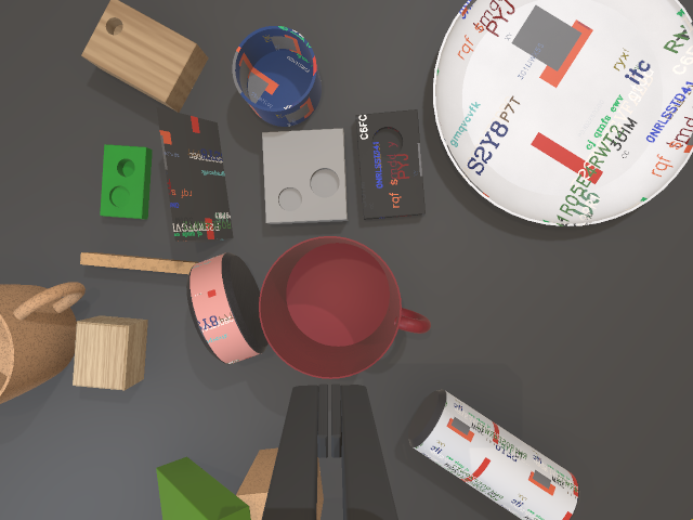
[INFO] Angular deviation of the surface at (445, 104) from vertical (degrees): 61
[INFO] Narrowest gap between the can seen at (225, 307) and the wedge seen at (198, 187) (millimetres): 18
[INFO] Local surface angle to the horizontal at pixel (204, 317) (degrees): 0
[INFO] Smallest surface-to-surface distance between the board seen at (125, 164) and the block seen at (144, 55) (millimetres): 40
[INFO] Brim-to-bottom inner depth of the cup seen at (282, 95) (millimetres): 39
